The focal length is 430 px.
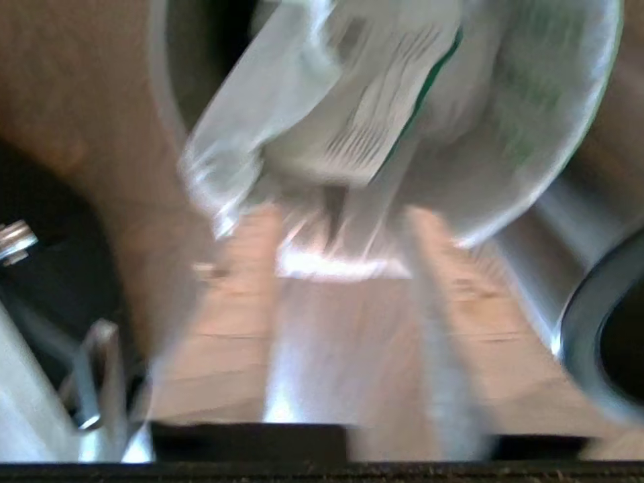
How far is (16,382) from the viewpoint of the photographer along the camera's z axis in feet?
1.35

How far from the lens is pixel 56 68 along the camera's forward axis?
0.46m

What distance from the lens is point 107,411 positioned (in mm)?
565

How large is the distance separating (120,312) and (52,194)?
0.656 feet

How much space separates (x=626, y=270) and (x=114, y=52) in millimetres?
489

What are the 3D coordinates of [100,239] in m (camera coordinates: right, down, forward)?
(-0.290, -0.002, 0.552)

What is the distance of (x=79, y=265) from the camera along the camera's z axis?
1.606 feet

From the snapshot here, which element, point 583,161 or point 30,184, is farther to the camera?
point 30,184

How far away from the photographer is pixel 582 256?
10.01 inches

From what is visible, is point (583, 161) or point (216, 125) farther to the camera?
point (583, 161)

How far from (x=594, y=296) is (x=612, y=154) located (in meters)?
0.09

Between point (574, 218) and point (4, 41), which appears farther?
point (4, 41)

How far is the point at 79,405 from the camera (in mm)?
502

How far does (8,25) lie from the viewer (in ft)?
1.42

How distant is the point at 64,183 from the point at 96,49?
178mm

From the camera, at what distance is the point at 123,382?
0.63m

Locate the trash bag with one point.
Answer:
[384, 100]

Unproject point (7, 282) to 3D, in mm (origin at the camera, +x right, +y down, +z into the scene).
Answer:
(-287, 37, 377)
